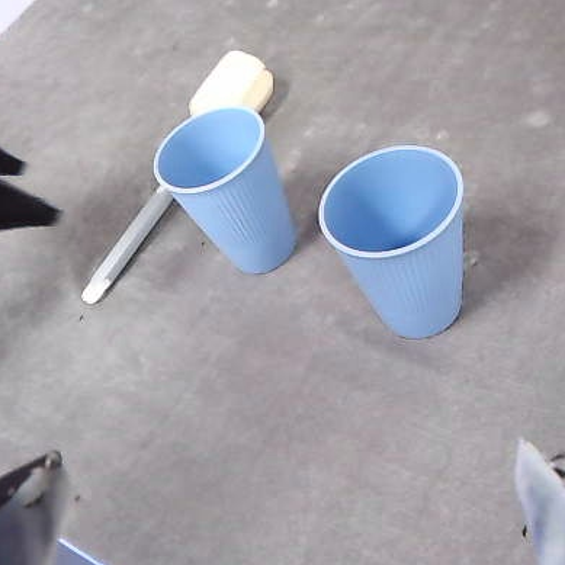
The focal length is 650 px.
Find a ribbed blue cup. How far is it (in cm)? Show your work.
Pixel: (217, 164)
Edge pixels: (199, 116), (246, 271)
Apparent span = sqrt((246 - 199)**2 + (271 - 116)**2) = 162 px
Physical span ~ 11.8 cm
Distance from the camera = focal length * physical span / apparent span = 650 * 11.8 / 162 = 47.3 cm
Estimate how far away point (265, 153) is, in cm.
44.2
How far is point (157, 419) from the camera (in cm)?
47.7
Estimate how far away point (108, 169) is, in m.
0.661
